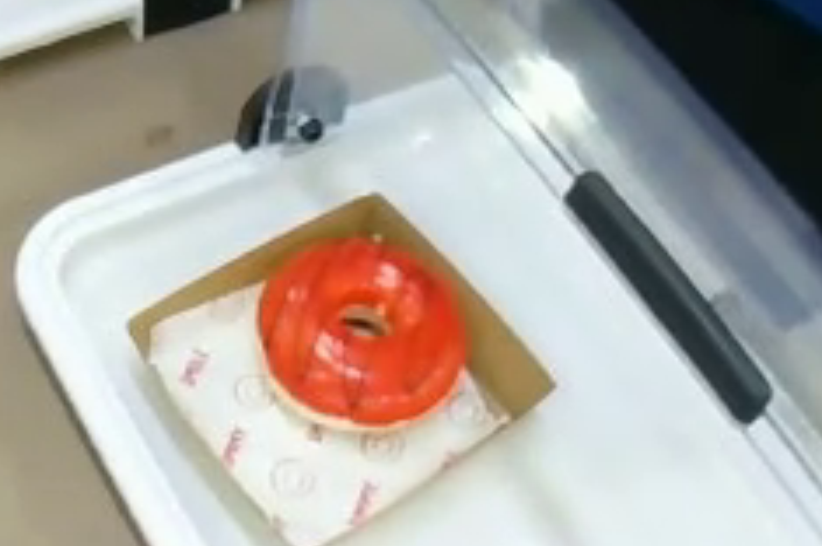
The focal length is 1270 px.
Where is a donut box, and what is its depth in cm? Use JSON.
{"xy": [320, 481], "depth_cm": 53.0}
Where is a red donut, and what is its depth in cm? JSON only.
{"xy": [365, 341], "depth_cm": 53.9}
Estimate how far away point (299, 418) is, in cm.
54.3
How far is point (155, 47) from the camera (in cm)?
66.8
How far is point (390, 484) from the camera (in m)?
0.53
